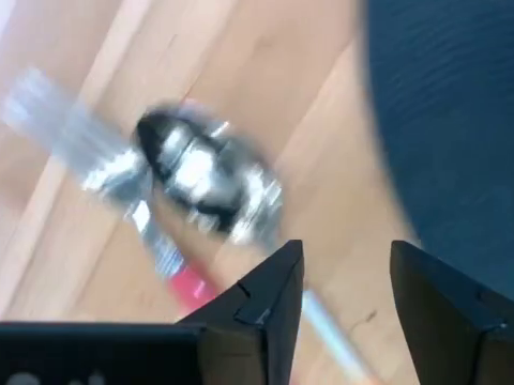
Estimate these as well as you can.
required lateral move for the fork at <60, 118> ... left
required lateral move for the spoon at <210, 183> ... left
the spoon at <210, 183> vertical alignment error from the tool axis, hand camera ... 1.1 centimeters up
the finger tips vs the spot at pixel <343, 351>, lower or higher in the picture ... higher
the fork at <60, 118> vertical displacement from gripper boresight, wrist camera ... 3.5 centimeters up
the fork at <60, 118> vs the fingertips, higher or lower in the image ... higher
